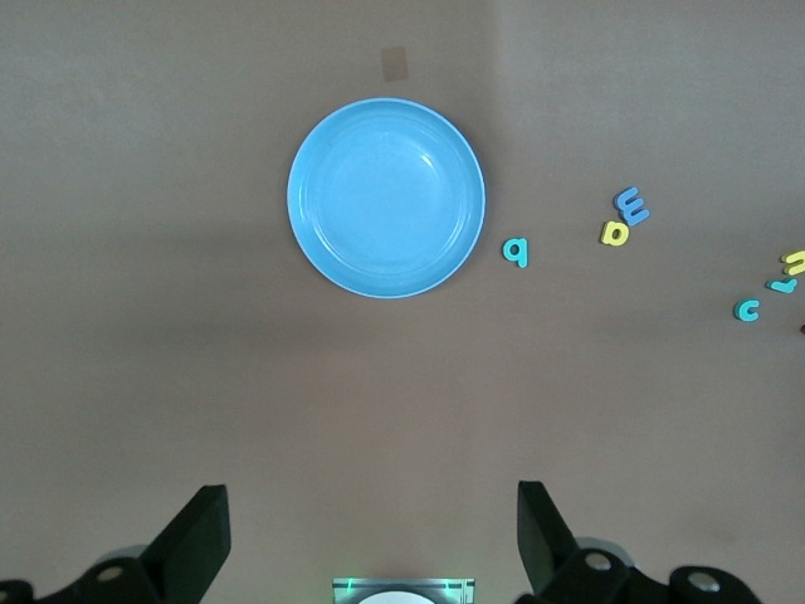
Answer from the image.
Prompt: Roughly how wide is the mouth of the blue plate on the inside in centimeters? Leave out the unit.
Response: 19

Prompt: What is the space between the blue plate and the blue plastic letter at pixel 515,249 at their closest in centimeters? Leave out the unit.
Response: 4

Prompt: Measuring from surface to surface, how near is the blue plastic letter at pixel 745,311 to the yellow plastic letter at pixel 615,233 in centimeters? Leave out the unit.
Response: 15

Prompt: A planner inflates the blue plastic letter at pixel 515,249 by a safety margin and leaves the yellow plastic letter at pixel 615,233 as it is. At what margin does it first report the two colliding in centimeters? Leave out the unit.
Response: 8

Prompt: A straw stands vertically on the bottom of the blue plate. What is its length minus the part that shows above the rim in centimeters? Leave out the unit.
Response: 2

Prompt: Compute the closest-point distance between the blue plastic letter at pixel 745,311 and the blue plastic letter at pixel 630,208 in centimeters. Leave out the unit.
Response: 15

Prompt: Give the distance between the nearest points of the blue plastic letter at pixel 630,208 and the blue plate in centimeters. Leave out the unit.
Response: 14

